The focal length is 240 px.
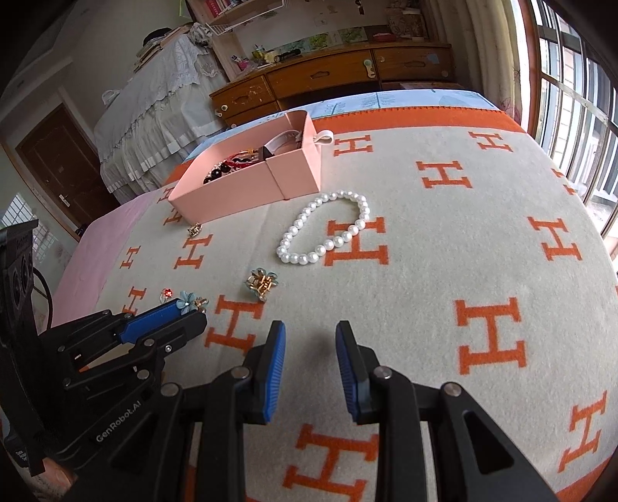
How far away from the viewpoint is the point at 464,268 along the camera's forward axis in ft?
0.423

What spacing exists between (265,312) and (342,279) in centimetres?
5.8

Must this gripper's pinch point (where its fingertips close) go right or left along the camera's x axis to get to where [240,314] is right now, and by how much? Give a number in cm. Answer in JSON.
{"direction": "left", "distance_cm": 5.2}

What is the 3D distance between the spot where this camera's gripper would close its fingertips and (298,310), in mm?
26

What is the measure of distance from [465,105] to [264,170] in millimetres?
336

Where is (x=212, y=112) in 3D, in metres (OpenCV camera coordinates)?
(-0.555, -0.876, 1.056)

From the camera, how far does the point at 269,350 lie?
90 mm

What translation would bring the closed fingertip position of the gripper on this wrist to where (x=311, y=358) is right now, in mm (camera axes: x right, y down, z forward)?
(0, 18, 3)

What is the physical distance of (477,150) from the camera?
7.24 inches

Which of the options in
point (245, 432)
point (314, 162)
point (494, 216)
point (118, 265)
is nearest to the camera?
point (245, 432)

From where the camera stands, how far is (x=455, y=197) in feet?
0.529

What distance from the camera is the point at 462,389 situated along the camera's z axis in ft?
0.210

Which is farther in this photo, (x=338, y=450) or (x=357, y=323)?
(x=357, y=323)

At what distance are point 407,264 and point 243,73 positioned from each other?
143.6cm

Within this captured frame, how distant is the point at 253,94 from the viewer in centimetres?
90.2

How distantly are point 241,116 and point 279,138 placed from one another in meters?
1.040

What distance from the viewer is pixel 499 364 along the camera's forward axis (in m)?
0.090

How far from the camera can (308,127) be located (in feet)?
0.699

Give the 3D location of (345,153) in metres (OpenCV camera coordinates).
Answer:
(0.040, -0.128, 0.243)

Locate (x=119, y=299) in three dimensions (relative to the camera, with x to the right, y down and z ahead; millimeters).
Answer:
(-261, 46, 245)

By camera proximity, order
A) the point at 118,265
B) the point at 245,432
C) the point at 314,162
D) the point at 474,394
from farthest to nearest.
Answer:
the point at 118,265 → the point at 314,162 → the point at 245,432 → the point at 474,394

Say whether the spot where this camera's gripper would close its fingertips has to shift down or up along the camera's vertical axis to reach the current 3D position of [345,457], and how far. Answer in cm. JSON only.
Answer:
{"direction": "down", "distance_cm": 6.4}

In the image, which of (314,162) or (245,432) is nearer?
(245,432)

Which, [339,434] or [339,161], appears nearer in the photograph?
[339,434]

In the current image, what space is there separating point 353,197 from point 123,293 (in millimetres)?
312

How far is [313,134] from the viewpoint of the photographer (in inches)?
9.11

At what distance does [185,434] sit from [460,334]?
136 mm
